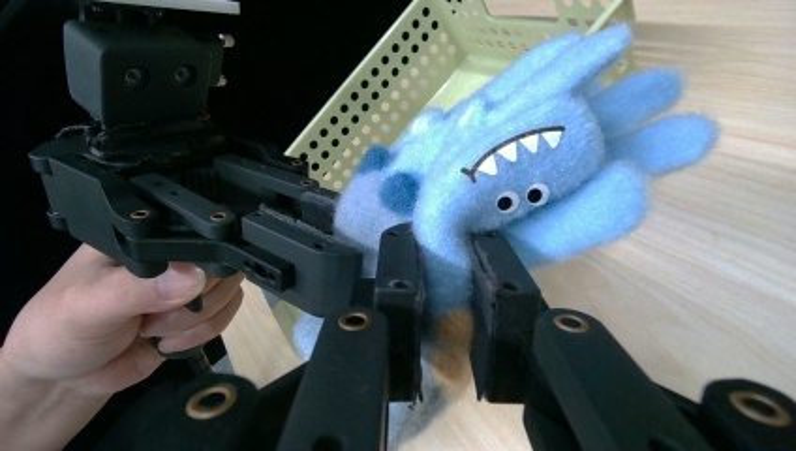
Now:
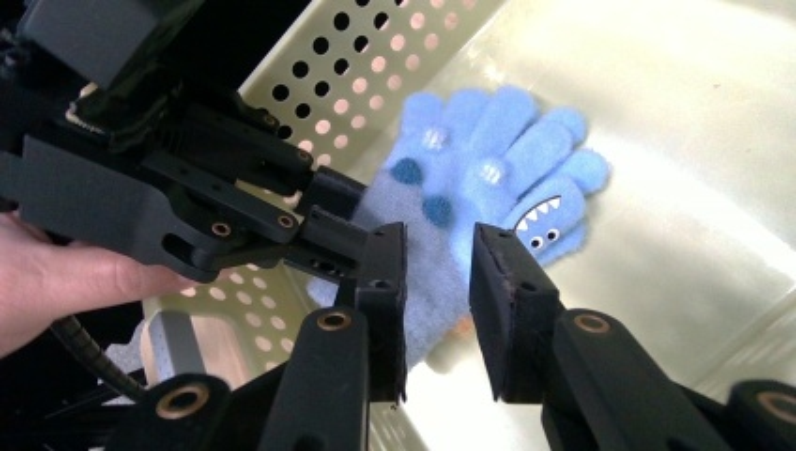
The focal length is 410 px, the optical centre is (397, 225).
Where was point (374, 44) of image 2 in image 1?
[362, 119]
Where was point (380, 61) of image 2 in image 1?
[366, 128]
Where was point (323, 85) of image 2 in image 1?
[336, 141]
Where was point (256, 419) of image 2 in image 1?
on the gripper
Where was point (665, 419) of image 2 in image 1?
on the gripper
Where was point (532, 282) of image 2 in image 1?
on the gripper
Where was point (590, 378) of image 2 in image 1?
on the gripper
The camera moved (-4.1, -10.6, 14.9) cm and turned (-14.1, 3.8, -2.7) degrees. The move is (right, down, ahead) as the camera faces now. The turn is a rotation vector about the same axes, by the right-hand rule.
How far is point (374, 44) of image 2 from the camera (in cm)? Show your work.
In image 1: (362, 119)
Lens distortion: small
Corrected for the turn = (362, 119) rotated by (14.1, -3.8, 2.7) degrees = (337, -2)
Shift in y = -2 - 44 = -46 px
Pixels from centre = -2 - 225 = -227 px
Depth = (focal length × move down - pixels from centre × move ahead) / shift = (410 × (-10.6) - (-227) × 14.9) / (-46) = (-4346 - (-3382.3)) / (-46) = -963.7 / (-46) = 20.9 cm
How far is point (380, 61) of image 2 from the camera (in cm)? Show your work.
In image 1: (366, 128)
Lens distortion: small
Corrected for the turn = (366, 128) rotated by (14.1, -3.8, 2.7) degrees = (342, 9)
Shift in y = 9 - 61 = -52 px
Pixels from centre = 9 - 225 = -216 px
Depth = (focal length × move down - pixels from centre × move ahead) / shift = (410 × (-10.6) - (-216) × 14.9) / (-52) = (-4346 - (-3218.4)) / (-52) = -1127.6 / (-52) = 21.7 cm
